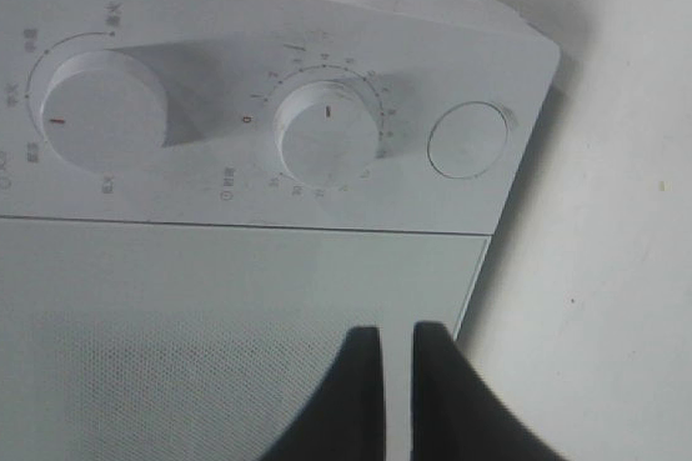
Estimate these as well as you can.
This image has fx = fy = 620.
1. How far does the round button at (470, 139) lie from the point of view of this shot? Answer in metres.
0.259 metres
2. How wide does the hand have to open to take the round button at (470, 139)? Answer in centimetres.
3.5 centimetres
